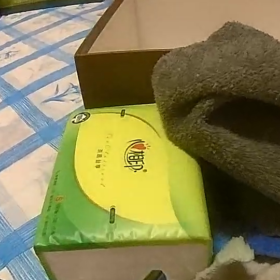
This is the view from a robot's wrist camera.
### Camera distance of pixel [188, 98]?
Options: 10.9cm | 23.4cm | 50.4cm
23.4cm

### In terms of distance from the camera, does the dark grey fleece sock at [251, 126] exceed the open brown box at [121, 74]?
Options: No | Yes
No

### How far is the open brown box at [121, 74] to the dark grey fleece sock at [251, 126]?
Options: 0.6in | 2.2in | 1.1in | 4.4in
4.4in

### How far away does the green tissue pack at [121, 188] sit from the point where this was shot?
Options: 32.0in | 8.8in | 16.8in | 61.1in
8.8in

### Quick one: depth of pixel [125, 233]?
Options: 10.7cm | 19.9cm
19.9cm

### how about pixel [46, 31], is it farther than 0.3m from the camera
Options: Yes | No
Yes

